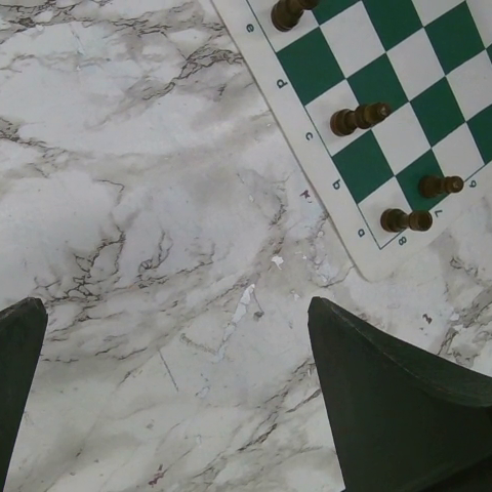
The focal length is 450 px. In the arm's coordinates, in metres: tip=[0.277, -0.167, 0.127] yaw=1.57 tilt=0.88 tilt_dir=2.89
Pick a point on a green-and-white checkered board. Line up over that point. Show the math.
Green-and-white checkered board: at (468, 62)
Going straight down, the gripper lands at: (125, 278)
Offset right in the picture ≈ 0.246 m
Offset up in the picture ≈ 0.150 m
Picture right, in the arm's axes = (cos(yaw), sin(yaw)) = (cos(1.57), sin(1.57)) = (0.001, 1.000)
Picture up, in the arm's axes = (-sin(yaw), cos(yaw)) = (-1.000, 0.001)
Move = offset right × picture right + offset up × picture up = 0.246 × (0.001, 1.000) + 0.150 × (-1.000, 0.001) = (-0.150, 0.246) m
Goal = tip + move = (0.277, -0.167) + (-0.150, 0.246) = (0.127, 0.079) m
Length of the move = √((-0.150)² + 0.246²) = 0.288 m
Lined up to begin with (within 0.02 m)? 0.288 ≥ 0.02, so no
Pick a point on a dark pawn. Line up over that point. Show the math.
Dark pawn: at (396, 220)
Going straight down, the gripper lands at: (125, 278)
Offset right in the picture ≈ 0.180 m
Offset up in the picture ≈ 0.035 m
Picture right, in the arm's axes = (cos(yaw), sin(yaw)) = (cos(1.57), sin(1.57)) = (0.001, 1.000)
Picture up, in the arm's axes = (-sin(yaw), cos(yaw)) = (-1.000, 0.001)
Move = offset right × picture right + offset up × picture up = 0.180 × (0.001, 1.000) + 0.035 × (-1.000, 0.001) = (-0.035, 0.180) m
Goal = tip + move = (0.277, -0.167) + (-0.035, 0.180) = (0.242, 0.013) m
Length of the move = √((-0.035)² + 0.180²) = 0.183 m
Lined up to begin with (within 0.02 m)? 0.183 ≥ 0.02, so no
